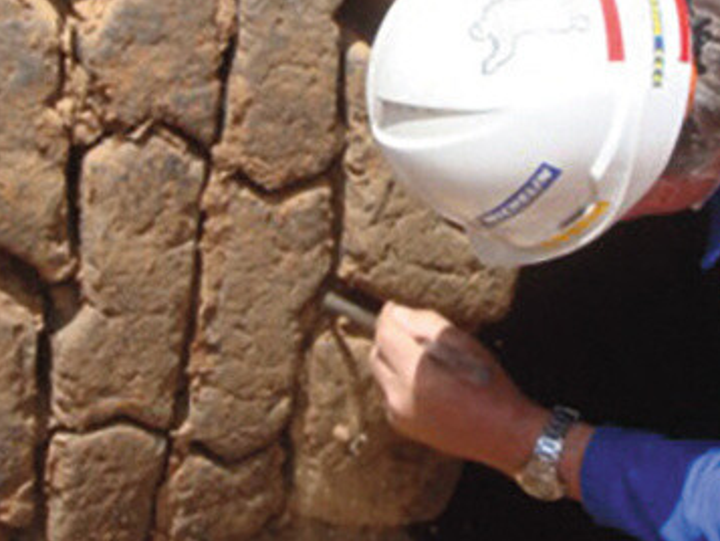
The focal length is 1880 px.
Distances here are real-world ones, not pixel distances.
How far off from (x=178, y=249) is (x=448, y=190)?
0.28 meters

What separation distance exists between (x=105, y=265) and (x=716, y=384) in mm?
1342

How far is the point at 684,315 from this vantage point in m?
2.82

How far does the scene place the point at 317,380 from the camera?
1.97m

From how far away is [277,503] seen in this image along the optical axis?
2.04 m

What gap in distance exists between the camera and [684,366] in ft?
9.33

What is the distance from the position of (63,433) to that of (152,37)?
16.0 inches

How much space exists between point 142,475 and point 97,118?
39cm

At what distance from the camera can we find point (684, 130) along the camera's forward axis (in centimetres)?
164

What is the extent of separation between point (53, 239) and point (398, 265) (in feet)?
1.24

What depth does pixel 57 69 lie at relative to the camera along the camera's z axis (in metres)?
1.70

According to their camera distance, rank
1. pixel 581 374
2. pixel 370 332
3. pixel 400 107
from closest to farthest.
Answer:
pixel 400 107
pixel 370 332
pixel 581 374

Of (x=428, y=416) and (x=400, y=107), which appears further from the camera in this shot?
(x=428, y=416)

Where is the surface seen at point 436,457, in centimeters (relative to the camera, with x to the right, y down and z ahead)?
(9, 21, 213)

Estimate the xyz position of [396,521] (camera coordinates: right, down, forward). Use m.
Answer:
(0.04, 0.29, 2.15)

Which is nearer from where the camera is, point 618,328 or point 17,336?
point 17,336

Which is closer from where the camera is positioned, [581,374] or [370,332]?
[370,332]

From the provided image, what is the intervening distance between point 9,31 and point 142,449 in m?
0.46

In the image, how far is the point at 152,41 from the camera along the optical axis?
1713 mm

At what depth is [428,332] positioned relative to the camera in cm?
194

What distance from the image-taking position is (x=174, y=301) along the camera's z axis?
181 cm

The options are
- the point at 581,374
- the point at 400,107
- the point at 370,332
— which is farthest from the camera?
the point at 581,374

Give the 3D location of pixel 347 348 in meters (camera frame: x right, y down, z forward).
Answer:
(-0.01, 0.08, 1.96)
